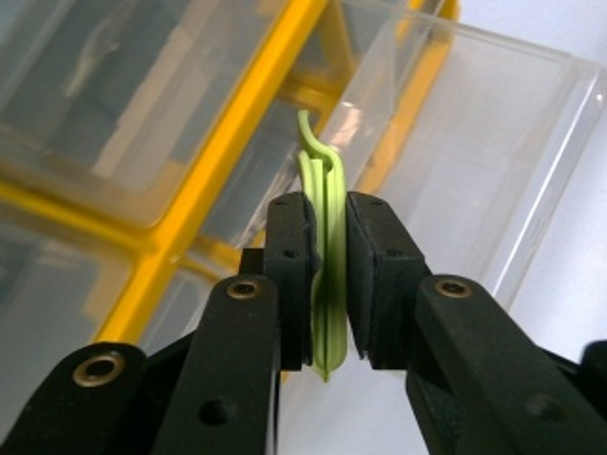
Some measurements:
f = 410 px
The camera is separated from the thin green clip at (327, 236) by 99 mm.
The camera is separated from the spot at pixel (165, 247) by 143 mm.
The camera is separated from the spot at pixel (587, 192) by 308 mm.
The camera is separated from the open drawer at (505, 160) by 328 mm.
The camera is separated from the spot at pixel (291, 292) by 80 mm.
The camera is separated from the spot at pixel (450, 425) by 66 mm.
